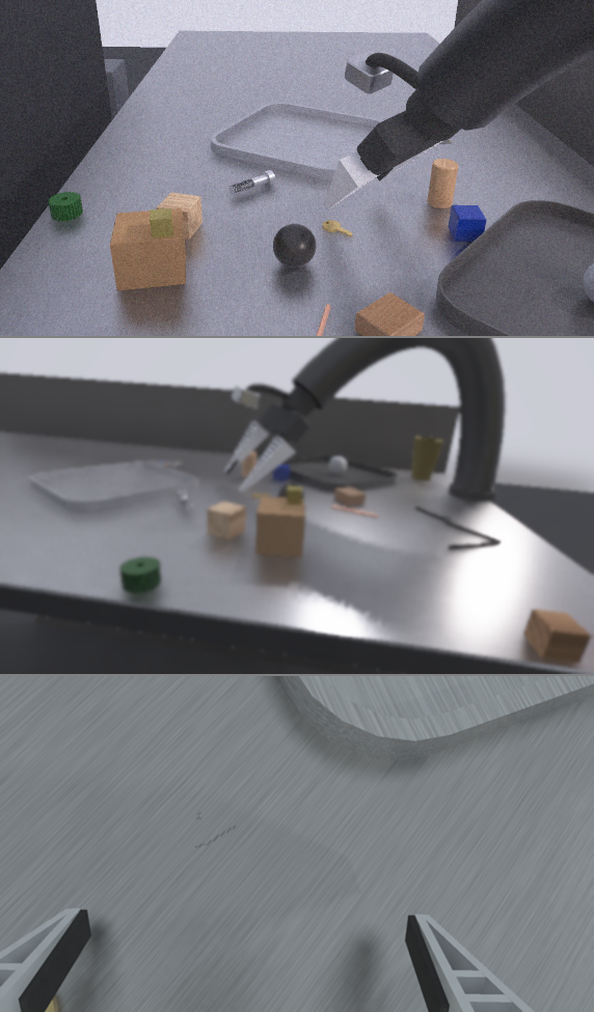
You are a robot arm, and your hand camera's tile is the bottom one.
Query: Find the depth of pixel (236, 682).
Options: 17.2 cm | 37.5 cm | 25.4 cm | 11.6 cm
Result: 17.2 cm
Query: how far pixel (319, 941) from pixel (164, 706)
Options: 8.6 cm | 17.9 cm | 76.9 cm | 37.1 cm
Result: 8.6 cm
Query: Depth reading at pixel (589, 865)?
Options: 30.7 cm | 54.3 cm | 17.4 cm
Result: 17.4 cm
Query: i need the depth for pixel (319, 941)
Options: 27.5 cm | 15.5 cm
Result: 15.5 cm
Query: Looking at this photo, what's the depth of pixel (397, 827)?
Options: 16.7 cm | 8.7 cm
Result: 16.7 cm
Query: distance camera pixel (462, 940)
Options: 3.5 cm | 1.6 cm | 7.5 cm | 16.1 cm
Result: 16.1 cm
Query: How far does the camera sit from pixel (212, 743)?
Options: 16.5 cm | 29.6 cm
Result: 16.5 cm
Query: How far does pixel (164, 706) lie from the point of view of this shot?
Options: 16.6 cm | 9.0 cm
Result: 16.6 cm
